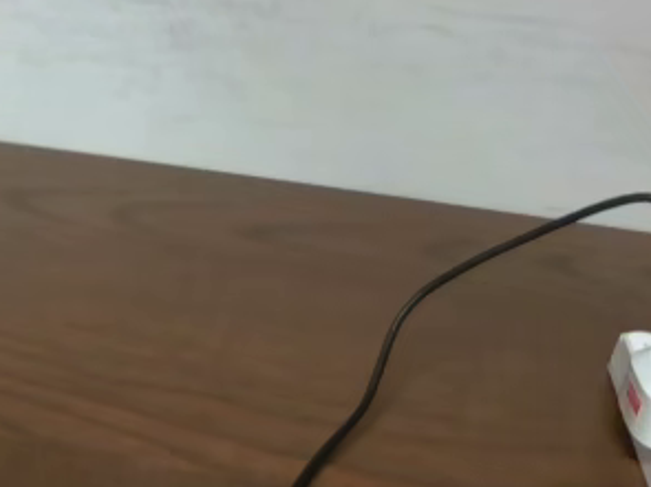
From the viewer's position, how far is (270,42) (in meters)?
0.584

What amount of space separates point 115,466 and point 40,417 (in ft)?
0.171

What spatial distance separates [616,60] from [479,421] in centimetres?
32.5

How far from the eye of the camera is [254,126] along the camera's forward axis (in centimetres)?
61.8

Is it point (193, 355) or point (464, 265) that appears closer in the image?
point (193, 355)

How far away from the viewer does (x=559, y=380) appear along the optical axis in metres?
0.409

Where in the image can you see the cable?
(363, 404)

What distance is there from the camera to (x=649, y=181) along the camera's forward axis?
0.591 m

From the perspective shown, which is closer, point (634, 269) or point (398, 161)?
point (634, 269)

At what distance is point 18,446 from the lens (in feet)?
1.070

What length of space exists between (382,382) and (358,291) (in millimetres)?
96

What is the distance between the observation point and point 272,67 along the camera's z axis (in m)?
0.592

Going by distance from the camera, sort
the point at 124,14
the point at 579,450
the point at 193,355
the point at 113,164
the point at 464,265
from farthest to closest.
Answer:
1. the point at 113,164
2. the point at 124,14
3. the point at 464,265
4. the point at 193,355
5. the point at 579,450

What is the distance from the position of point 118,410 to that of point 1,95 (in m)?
0.403

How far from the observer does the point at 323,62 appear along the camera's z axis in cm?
58.5

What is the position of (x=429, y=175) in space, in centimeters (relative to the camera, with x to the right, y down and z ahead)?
(8.7, -5.7, 61.5)

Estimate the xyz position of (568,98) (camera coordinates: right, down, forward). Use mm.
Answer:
(188, -112, 570)

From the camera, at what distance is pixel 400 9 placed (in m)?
0.559
